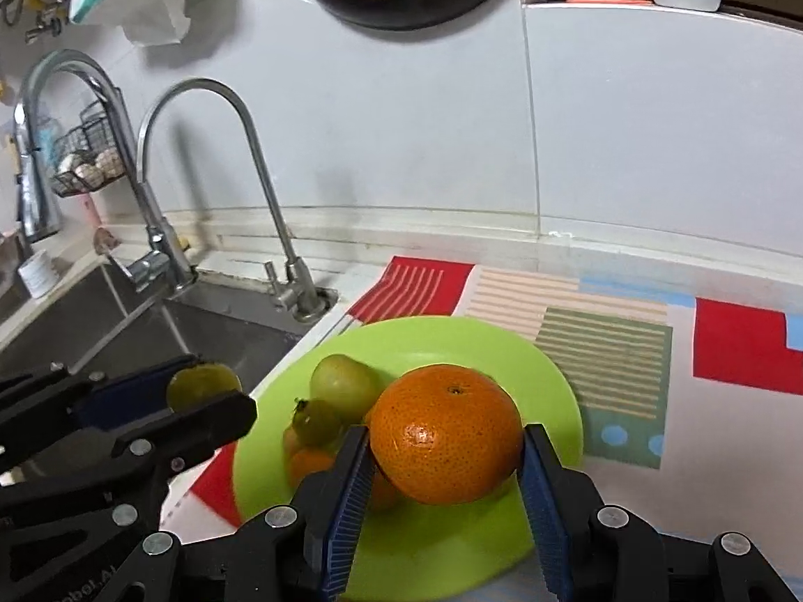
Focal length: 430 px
The real-world width of the large orange at (445, 426) is close to 37 mm.
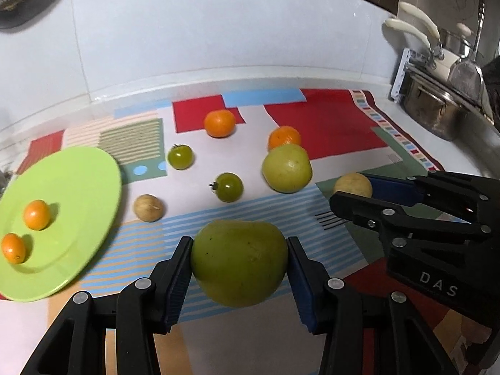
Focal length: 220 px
The real-world width of the large green apple at (238, 259) is close to 45 mm.
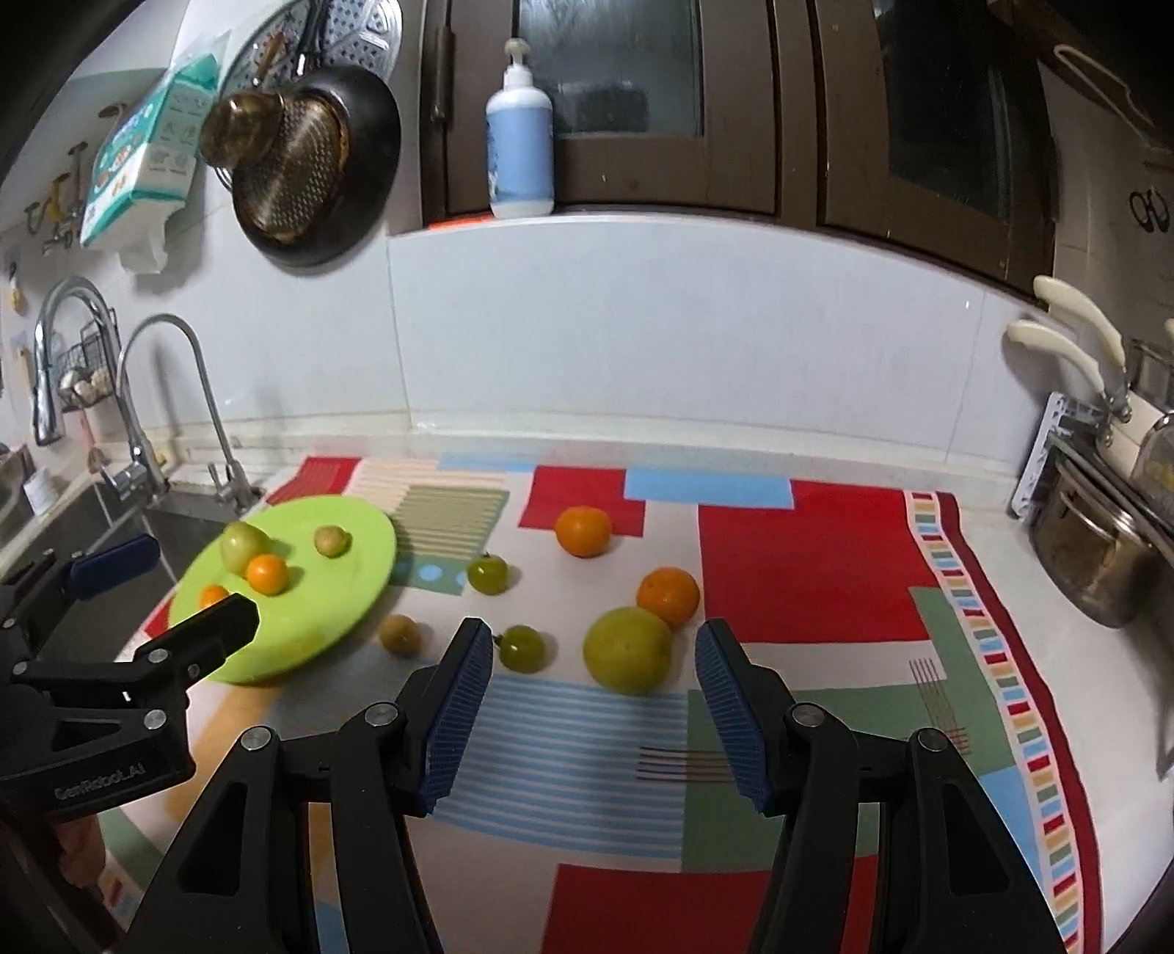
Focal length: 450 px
The real-world width of the yellow-green fruit at (629, 641) is close to 47 mm.
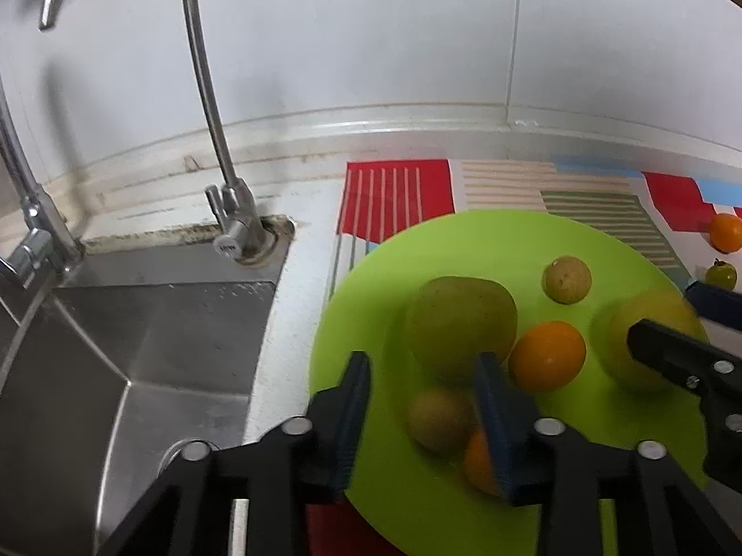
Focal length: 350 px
The real-world width of the green fruit at (460, 318) is close to 47 mm.
